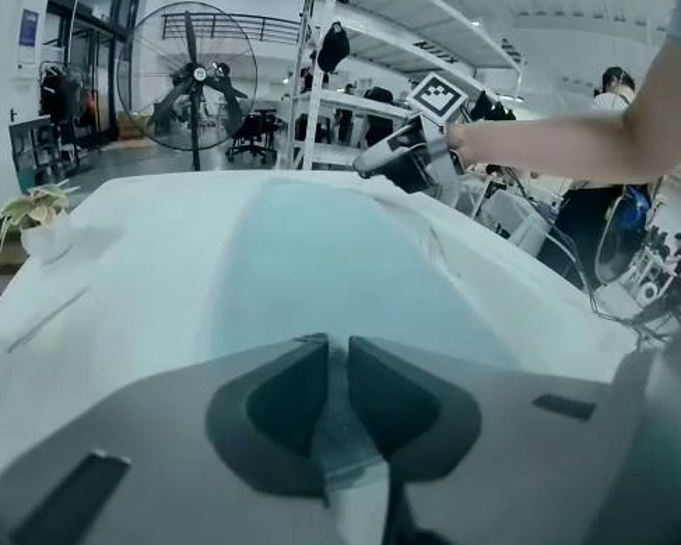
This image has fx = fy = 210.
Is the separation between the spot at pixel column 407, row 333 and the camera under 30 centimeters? Yes.
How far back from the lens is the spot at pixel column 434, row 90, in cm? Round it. 21 centimeters.
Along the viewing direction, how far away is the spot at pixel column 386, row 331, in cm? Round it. 15 centimeters.
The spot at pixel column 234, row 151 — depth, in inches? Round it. 86 inches.
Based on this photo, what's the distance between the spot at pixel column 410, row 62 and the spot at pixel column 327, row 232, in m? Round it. 1.77 meters.
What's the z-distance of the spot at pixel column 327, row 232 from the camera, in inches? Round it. 10 inches.
